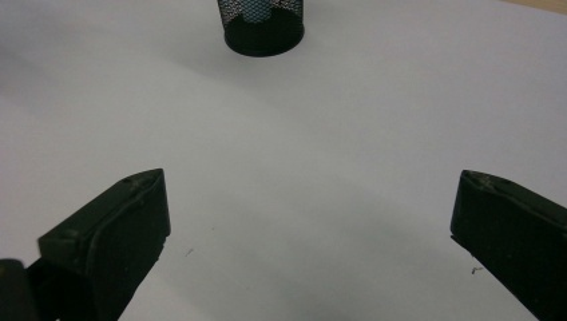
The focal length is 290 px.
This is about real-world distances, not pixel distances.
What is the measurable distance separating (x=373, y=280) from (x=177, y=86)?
0.729ft

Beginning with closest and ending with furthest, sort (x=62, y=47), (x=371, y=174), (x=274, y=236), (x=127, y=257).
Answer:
(x=127, y=257) < (x=274, y=236) < (x=371, y=174) < (x=62, y=47)

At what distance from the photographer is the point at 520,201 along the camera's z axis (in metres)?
0.068

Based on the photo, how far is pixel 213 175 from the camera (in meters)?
0.205

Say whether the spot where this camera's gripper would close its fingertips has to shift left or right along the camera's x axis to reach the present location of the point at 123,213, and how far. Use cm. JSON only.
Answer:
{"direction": "left", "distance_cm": 4.4}

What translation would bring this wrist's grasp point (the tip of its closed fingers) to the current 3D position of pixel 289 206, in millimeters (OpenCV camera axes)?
(-5, 24, 76)

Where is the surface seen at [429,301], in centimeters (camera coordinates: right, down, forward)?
(7.8, 7.5, 15.2)

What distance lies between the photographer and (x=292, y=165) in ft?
0.676

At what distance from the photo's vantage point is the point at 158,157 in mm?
217

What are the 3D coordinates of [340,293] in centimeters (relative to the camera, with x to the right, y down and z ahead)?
(3.1, 7.2, 15.7)

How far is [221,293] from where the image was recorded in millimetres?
160

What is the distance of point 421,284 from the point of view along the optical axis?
0.157 m

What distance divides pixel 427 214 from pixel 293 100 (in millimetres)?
132

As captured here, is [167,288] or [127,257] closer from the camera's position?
[127,257]

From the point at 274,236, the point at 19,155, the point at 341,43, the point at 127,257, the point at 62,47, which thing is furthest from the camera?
the point at 62,47

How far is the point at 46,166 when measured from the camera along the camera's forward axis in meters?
0.217

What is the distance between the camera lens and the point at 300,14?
0.278 meters

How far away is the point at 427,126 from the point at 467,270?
106mm

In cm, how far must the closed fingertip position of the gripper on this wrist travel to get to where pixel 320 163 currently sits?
9.5

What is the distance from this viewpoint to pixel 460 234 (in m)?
0.084

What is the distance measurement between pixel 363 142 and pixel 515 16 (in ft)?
0.774

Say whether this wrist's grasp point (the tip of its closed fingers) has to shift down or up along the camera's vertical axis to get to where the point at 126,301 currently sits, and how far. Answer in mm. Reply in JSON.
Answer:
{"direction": "down", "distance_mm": 26}

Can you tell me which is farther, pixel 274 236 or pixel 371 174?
pixel 371 174

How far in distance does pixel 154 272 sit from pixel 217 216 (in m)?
0.048

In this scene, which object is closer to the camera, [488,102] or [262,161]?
[262,161]

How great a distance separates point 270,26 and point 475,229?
0.243 m

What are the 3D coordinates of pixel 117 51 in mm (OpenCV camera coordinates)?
(-172, -112, 299)
